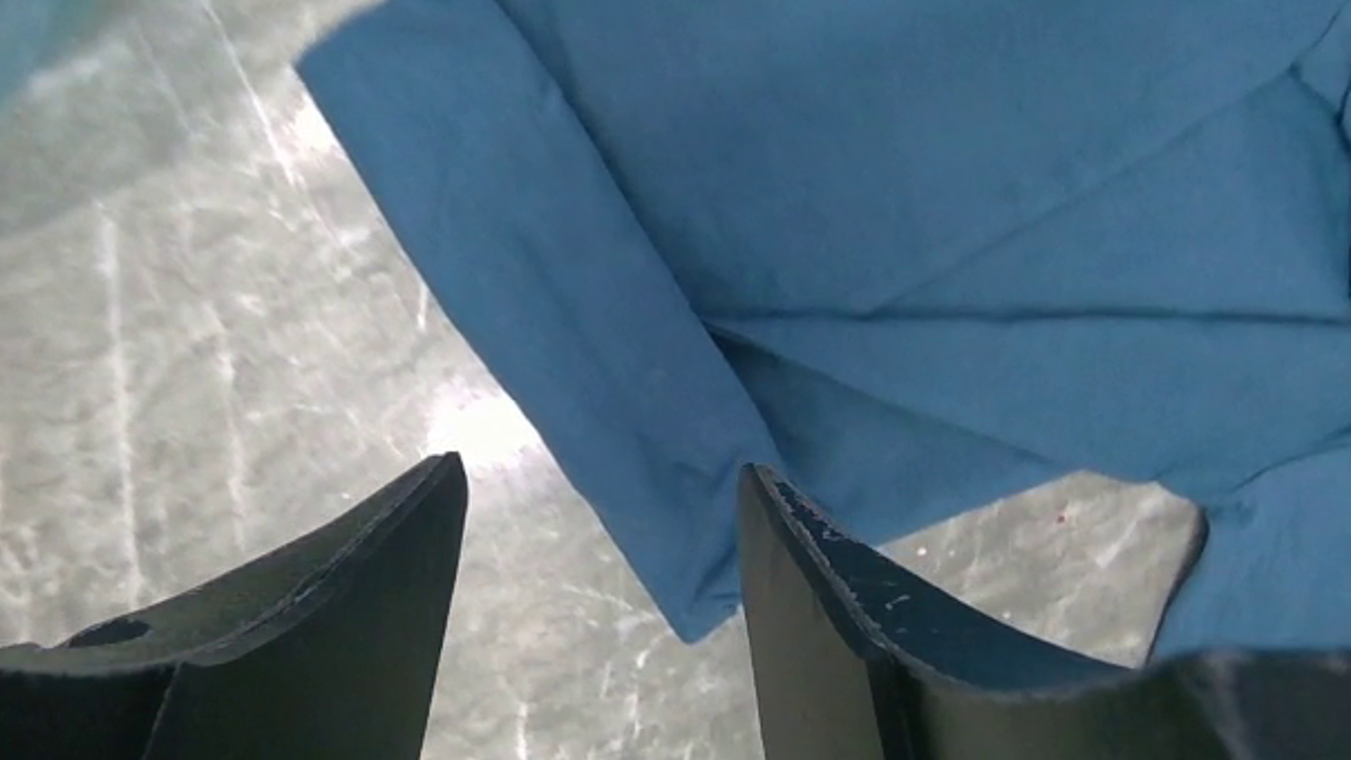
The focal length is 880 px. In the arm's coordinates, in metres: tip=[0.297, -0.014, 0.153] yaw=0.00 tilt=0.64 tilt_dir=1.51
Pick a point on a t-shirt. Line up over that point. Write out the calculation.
T-shirt: at (927, 173)
Spot straight below the gripper: (598, 340)
Error right in the image ~ 0.104 m
Error up in the image ~ 0.051 m
Image right, in the arm's axes = (cos(yaw), sin(yaw)) = (cos(0.00), sin(0.00)) = (1.000, 0.000)
Image up, in the arm's axes = (-sin(yaw), cos(yaw)) = (0.000, 1.000)
Move = error right * image right + error up * image up = 0.104 * (1.000, 0.000) + 0.051 * (0.000, 1.000) = (0.104, 0.051) m
Goal = tip + move = (0.297, -0.014) + (0.104, 0.051) = (0.401, 0.037) m
Distance to move = sqrt(0.104**2 + 0.051**2) = 0.116 m
Already lined up (within 0.02 m)? 0.116 >= 0.02, so no
